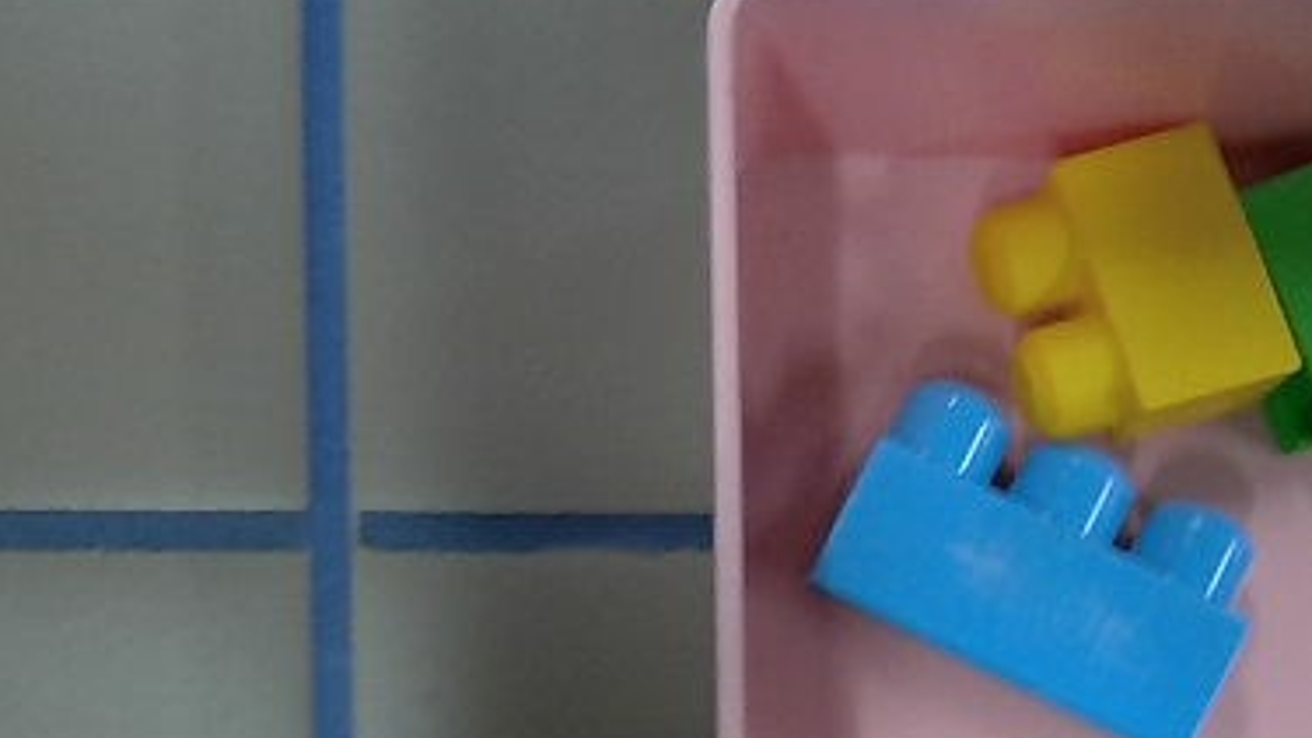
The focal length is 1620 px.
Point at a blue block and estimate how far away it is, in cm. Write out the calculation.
Location: (1019, 582)
Opposite edges: (865, 471), (1234, 656)
Size in the image = √((1234 - 865)² + (656 - 471)²) = 413 px
Physical size ≈ 9.3 cm
Depth = focal length × physical size / size in the image = 1620 × 9.3 / 413 = 36.5 cm
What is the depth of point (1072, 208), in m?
0.361
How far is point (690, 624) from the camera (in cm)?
41.2
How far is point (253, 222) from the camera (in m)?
0.408
